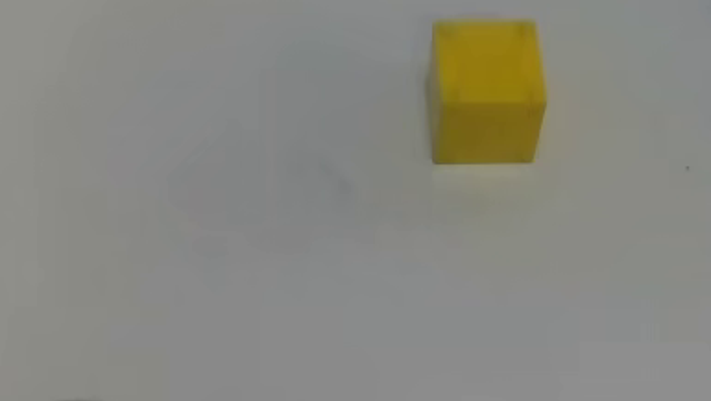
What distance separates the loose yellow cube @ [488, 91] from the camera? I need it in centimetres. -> 41.2 centimetres
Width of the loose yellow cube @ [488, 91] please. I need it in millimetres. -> 42 millimetres
